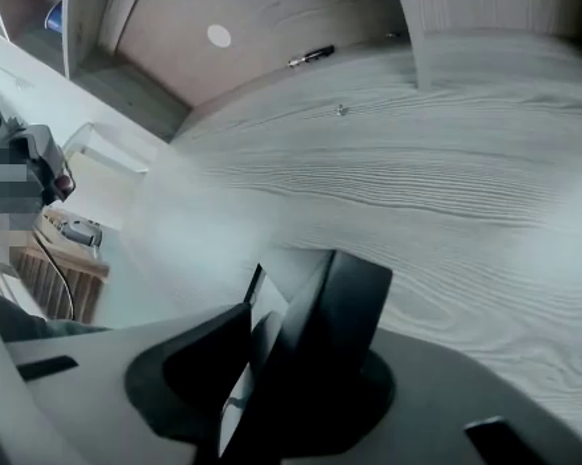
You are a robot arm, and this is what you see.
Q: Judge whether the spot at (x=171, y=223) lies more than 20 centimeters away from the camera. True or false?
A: True
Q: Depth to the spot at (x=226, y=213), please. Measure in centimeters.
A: Roughly 24.6 centimeters.
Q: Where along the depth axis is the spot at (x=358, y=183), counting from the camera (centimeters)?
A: The depth is 16.6 centimeters.
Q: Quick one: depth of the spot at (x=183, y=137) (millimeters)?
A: The spot at (x=183, y=137) sits about 449 millimeters away.
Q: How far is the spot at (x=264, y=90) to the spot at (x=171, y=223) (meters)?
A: Somewhere around 0.297 meters.
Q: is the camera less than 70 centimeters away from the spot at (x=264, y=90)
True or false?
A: True
